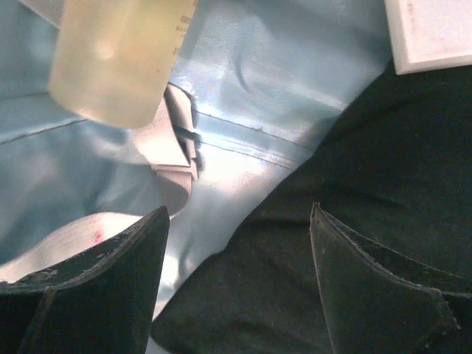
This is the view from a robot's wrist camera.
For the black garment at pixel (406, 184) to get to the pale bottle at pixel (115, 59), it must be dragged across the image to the left.
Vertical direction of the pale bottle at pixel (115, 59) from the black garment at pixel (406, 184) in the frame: up
